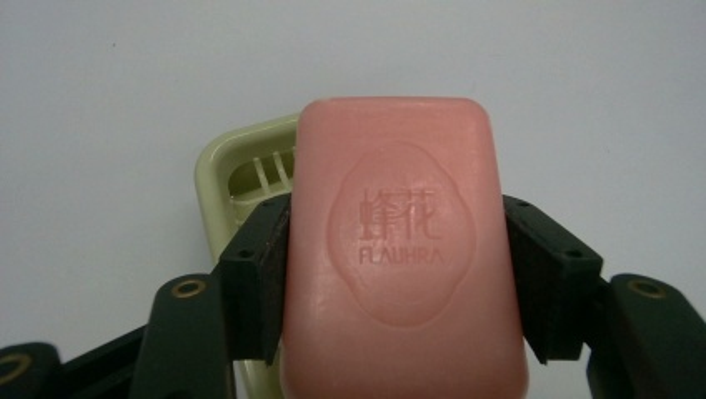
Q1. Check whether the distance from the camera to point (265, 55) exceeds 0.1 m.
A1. Yes

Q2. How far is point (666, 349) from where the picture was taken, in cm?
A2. Approx. 5.2 cm

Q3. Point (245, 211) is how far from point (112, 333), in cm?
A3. Approx. 6.8 cm

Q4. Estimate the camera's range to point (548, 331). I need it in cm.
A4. Approx. 7.2 cm

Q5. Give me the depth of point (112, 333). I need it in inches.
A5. Approx. 5.4 in

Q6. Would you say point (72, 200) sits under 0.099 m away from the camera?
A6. No

